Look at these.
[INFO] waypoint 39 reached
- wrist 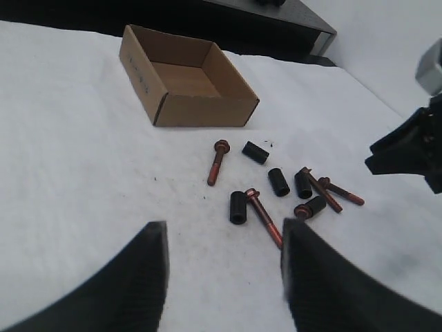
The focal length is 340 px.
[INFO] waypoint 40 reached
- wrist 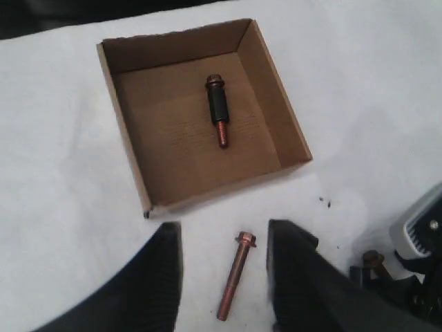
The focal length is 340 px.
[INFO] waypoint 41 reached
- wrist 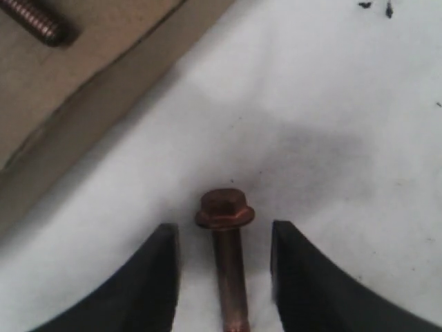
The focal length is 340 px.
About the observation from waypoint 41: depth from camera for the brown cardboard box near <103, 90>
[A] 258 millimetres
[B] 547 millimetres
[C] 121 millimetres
C
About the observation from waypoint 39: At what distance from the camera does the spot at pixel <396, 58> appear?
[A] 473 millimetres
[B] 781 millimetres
B
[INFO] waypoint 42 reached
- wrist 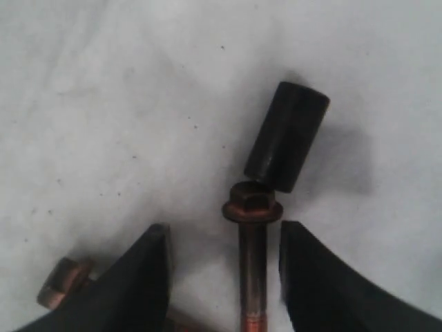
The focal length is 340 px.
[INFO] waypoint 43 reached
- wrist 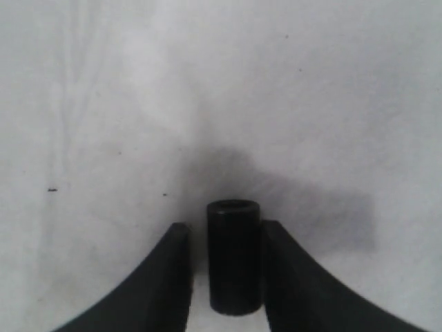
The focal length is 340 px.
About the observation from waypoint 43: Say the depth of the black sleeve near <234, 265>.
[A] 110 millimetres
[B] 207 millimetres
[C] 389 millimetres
A
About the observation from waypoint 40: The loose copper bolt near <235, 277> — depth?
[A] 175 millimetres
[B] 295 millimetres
B
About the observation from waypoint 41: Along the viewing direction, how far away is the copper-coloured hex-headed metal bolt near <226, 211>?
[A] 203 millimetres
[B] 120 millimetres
B
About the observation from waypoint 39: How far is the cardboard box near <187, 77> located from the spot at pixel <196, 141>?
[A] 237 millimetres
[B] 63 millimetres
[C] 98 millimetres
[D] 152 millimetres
D
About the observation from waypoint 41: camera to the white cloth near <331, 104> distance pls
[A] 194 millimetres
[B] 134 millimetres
B
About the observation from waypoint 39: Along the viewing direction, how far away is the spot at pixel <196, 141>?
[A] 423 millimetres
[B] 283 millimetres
A
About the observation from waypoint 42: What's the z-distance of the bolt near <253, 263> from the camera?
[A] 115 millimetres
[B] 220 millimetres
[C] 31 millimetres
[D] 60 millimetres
A
